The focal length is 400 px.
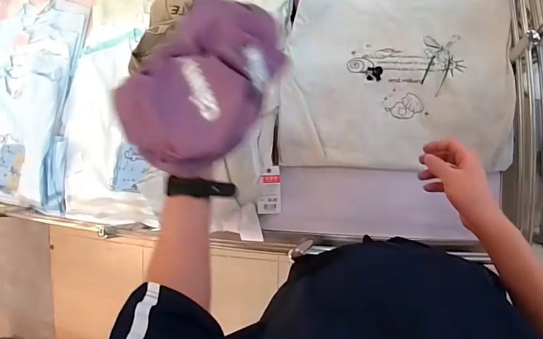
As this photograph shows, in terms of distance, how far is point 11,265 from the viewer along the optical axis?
196.1 cm

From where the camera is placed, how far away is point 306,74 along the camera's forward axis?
2.505 feet

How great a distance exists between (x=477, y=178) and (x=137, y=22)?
796 mm

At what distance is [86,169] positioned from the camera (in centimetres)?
86.0

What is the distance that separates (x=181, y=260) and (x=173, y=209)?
0.207ft

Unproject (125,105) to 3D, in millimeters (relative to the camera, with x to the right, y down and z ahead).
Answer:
(-182, -79, 471)

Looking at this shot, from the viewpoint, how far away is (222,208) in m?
0.735

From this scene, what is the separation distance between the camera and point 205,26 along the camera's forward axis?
0.444 metres

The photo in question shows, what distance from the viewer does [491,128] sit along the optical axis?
24.80 inches

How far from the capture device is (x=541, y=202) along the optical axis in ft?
1.888

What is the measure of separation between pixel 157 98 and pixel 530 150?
58.2cm

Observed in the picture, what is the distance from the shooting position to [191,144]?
1.400 feet

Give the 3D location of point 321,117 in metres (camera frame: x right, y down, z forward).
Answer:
(0.094, -0.099, 0.754)

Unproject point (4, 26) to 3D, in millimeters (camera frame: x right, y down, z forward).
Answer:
(-874, -455, 1025)

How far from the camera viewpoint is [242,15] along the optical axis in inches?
17.19
